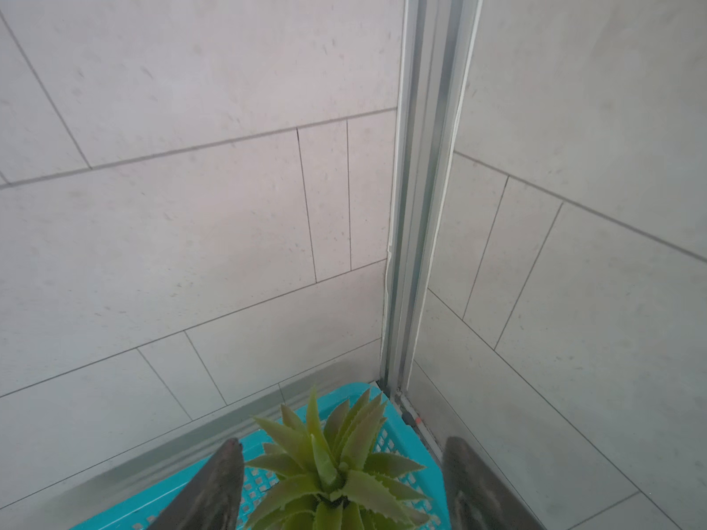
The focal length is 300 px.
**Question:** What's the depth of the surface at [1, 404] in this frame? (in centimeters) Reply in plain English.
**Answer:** The camera sees the surface at [1, 404] at a depth of 20.3 cm.

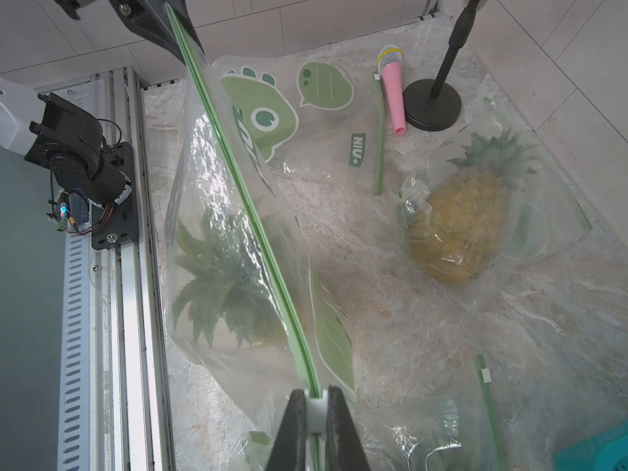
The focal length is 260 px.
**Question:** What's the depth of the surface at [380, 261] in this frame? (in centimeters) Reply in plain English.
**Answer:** The camera sees the surface at [380, 261] at a depth of 42.0 cm.

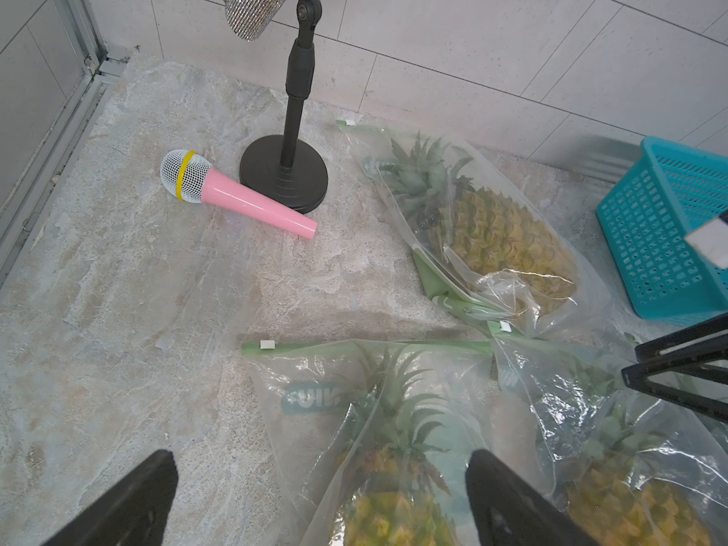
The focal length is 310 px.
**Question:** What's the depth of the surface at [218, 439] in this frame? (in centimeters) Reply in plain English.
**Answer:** The camera sees the surface at [218, 439] at a depth of 24.2 cm.

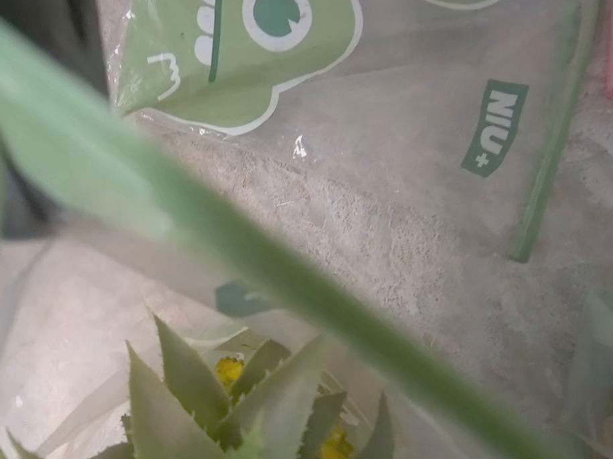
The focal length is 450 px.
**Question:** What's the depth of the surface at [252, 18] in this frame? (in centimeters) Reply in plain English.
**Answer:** The camera sees the surface at [252, 18] at a depth of 30.9 cm.

